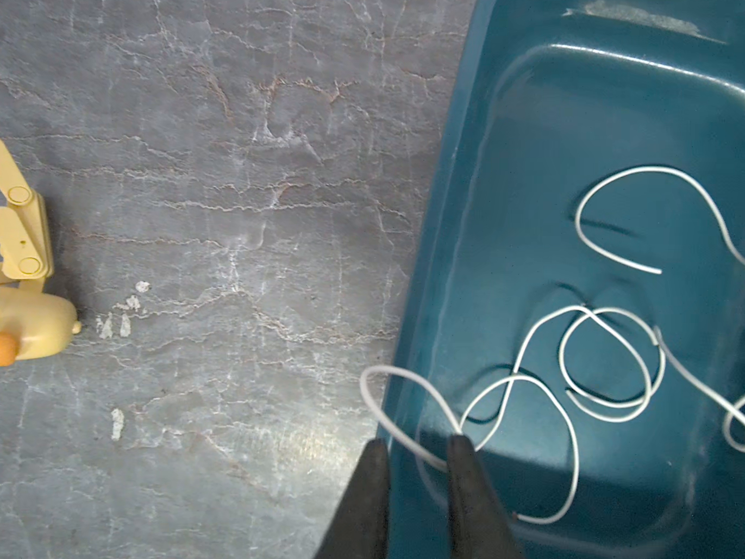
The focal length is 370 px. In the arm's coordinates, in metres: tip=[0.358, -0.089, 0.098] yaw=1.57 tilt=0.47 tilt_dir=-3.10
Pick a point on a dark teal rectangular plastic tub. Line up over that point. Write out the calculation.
Dark teal rectangular plastic tub: at (724, 57)
Going straight down, the gripper lands at: (410, 364)
Error right in the picture ≈ 0.134 m
Error up in the picture ≈ 0.128 m
Picture right, in the arm's axes = (cos(yaw), sin(yaw)) = (cos(1.57), sin(1.57)) = (0.001, 1.000)
Picture up, in the arm's axes = (-sin(yaw), cos(yaw)) = (-1.000, 0.001)
Move = error right · picture right + error up · picture up = 0.134 · (0.001, 1.000) + 0.128 · (-1.000, 0.001) = (-0.128, 0.134) m
Goal = tip + move = (0.358, -0.089) + (-0.128, 0.134) = (0.230, 0.045) m
Distance to move = √((-0.128)² + 0.134²) = 0.185 m
Lined up already (within 0.02 m)? 0.185 ≥ 0.02, so no
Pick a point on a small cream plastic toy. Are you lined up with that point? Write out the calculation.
Small cream plastic toy: at (7, 324)
Going straight down, the gripper lands at: (410, 364)
Error right in the picture ≈ -0.174 m
Error up in the picture ≈ 0.023 m
Picture right, in the arm's axes = (cos(yaw), sin(yaw)) = (cos(1.57), sin(1.57)) = (0.001, 1.000)
Picture up, in the arm's axes = (-sin(yaw), cos(yaw)) = (-1.000, 0.001)
Move = error right · picture right + error up · picture up = -0.174 · (0.001, 1.000) + 0.023 · (-1.000, 0.001) = (-0.023, -0.174) m
Goal = tip + move = (0.358, -0.089) + (-0.023, -0.174) = (0.335, -0.263) m
Distance to move = √((-0.023)² + (-0.174)²) = 0.176 m
Lined up (within 0.02 m)? 0.176 ≥ 0.02, so no
